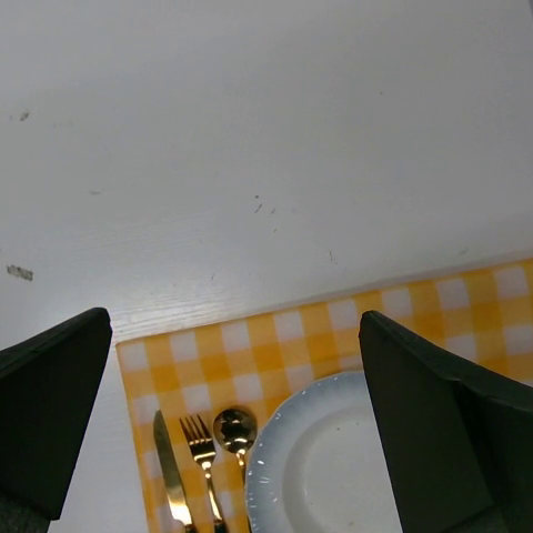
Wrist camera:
### Which direction and how far sideways to align the fingertips with the fork in centimetres?
It comes to 4.4 cm to the left.

### tool tip to the knife, distance please
(Unit: centimetres)
The fingertips are 32.9 cm from the knife.

### In the approach direction, what's the distance between the fingertips and the spoon in centimetres?
Estimated 6.3 cm.

### How far must the jaws travel forward to reach the level of the fork in centimetres?
About 6.1 cm, forward only.

